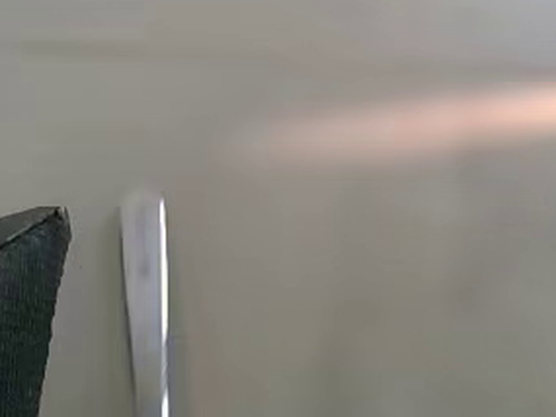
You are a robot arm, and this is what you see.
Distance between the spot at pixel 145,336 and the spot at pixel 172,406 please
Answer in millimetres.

21 mm

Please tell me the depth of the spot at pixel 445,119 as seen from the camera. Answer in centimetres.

24.3 cm

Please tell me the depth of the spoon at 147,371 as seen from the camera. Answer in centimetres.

18.2 cm

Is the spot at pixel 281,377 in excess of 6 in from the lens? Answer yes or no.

yes

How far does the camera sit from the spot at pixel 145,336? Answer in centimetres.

18.9 cm

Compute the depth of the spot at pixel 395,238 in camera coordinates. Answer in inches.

8.2 in

